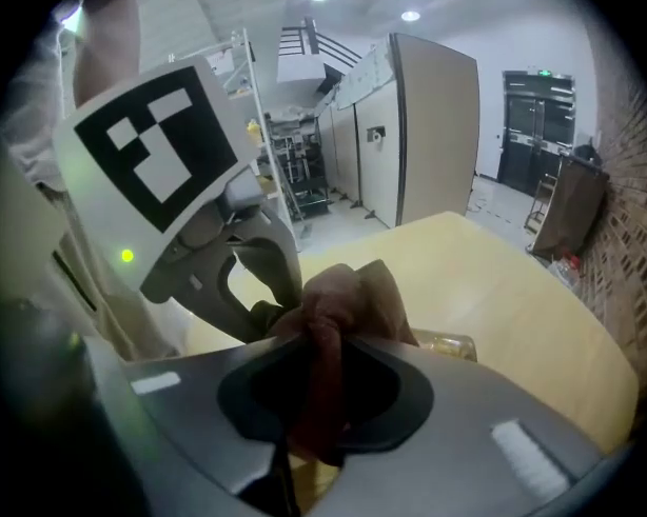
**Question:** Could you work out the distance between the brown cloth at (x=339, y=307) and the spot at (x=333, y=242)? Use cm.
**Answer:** Just about 161.8 cm.

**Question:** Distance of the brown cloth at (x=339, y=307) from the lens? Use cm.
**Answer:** Around 10.7 cm.

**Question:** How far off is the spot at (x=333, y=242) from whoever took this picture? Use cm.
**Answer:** The depth is 170.9 cm.

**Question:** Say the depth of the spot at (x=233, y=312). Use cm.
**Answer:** 11.1 cm.

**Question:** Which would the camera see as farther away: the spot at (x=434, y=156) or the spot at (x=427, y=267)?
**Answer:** The spot at (x=434, y=156), it's more distant.

